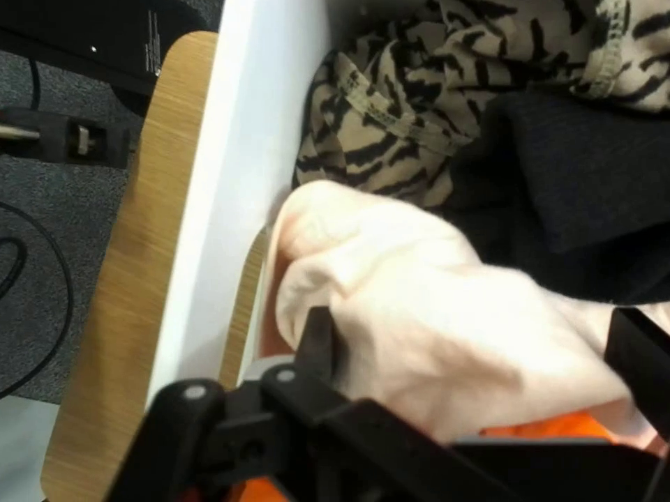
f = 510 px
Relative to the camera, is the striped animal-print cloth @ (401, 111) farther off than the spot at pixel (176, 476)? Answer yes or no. Yes.
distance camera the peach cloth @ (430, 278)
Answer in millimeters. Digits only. 145
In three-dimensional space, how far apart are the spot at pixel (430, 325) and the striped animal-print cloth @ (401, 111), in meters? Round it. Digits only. 0.07
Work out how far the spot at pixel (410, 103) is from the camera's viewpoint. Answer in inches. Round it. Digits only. 6
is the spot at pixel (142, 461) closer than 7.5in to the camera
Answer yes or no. Yes.
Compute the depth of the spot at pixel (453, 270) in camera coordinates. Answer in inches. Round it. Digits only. 6
